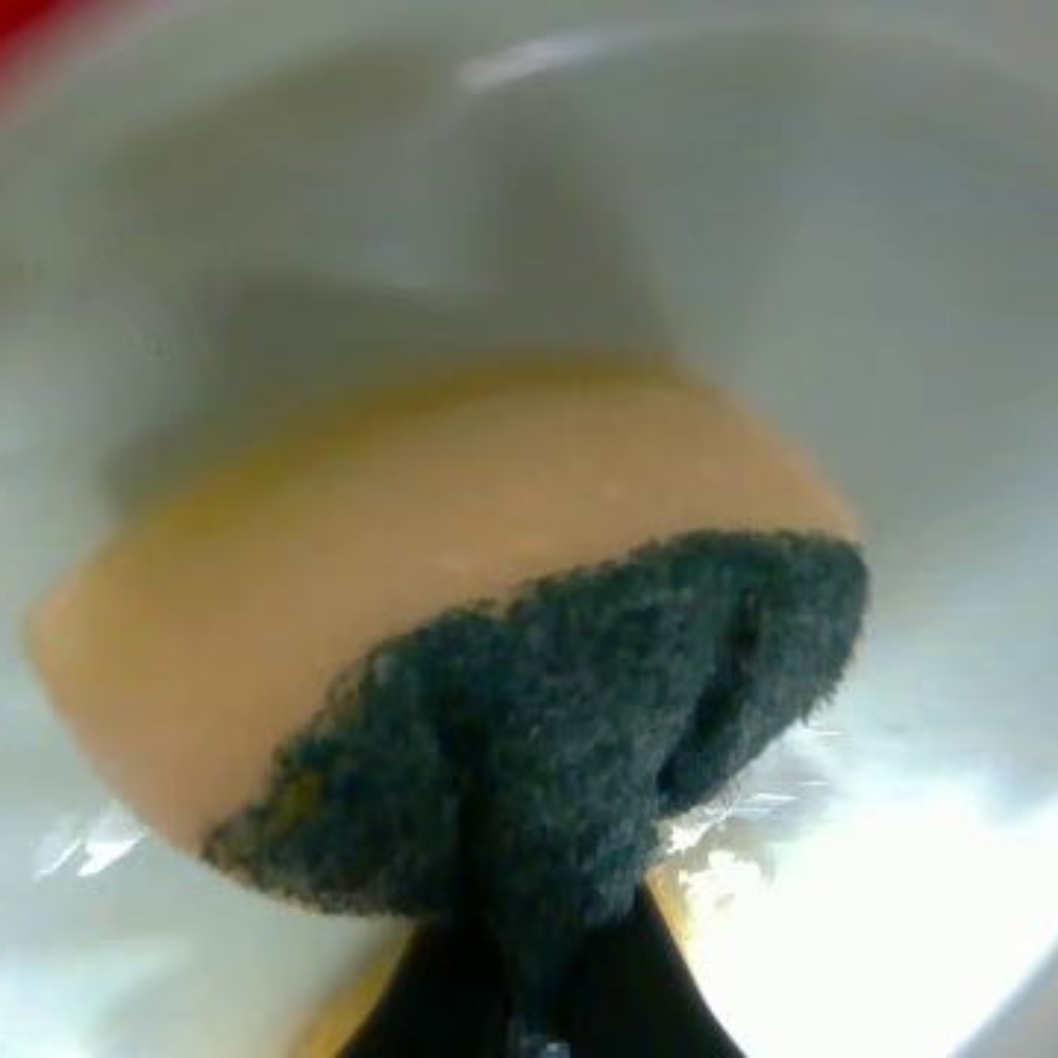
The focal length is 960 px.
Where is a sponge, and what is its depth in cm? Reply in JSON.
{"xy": [451, 642], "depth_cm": 7.5}
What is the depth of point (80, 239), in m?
0.07
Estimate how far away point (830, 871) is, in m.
0.12
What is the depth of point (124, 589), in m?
0.08
